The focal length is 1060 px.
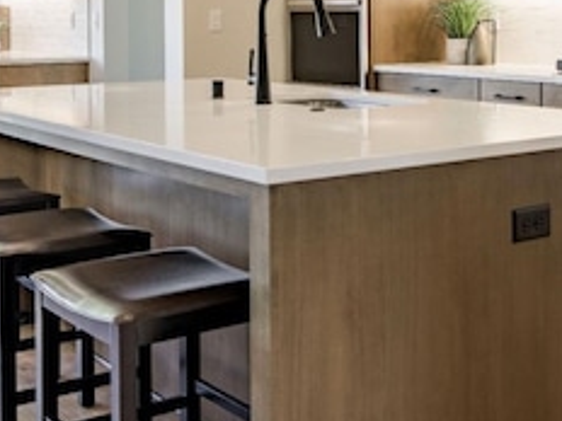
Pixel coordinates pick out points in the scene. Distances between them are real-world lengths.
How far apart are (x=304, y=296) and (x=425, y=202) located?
0.33 meters

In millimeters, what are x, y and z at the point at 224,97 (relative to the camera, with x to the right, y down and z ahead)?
(-185, -372, 3523)

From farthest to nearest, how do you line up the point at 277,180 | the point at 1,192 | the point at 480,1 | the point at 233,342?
1. the point at 480,1
2. the point at 1,192
3. the point at 233,342
4. the point at 277,180

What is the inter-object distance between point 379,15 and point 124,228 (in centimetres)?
294

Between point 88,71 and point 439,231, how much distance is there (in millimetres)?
5479

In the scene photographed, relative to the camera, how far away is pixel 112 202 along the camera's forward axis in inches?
140

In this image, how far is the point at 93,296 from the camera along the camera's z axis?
88.9 inches

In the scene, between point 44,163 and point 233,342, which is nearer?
point 233,342

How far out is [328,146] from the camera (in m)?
2.21

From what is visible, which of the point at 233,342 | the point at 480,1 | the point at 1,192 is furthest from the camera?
the point at 480,1

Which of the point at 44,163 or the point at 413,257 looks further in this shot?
the point at 44,163

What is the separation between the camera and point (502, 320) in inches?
91.0

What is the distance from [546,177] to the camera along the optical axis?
2.34 m

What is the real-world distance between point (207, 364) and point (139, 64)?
181 inches

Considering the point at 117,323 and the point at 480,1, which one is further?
the point at 480,1

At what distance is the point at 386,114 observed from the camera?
2840 millimetres

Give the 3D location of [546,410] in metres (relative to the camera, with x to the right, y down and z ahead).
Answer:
(0.60, 0.45, 2.41)

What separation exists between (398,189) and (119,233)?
1048 millimetres

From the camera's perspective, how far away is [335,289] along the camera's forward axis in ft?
6.77

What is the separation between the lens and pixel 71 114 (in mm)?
2991

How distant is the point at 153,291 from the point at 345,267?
43 centimetres

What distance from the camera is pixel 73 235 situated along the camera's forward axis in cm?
289

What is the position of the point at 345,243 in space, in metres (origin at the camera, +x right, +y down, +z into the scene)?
(0.12, 0.06, 2.06)
